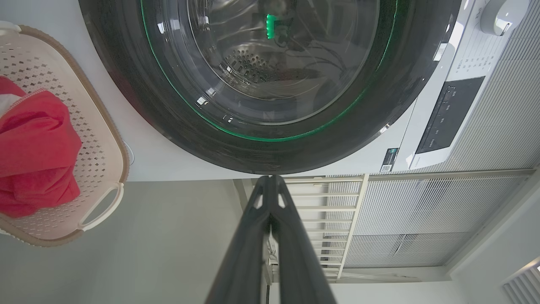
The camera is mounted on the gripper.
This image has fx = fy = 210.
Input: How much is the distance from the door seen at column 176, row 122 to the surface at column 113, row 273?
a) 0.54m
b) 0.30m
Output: a
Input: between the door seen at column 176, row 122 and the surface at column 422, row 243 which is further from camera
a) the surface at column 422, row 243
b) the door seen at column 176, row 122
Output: a
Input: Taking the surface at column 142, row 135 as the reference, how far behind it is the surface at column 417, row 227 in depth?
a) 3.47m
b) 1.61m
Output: b
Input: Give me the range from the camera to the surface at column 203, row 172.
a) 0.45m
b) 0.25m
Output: a
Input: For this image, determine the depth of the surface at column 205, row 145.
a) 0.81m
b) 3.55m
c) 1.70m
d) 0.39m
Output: d
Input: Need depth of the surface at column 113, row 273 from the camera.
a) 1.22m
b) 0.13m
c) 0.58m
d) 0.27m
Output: c
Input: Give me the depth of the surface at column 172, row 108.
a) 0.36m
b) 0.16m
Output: a
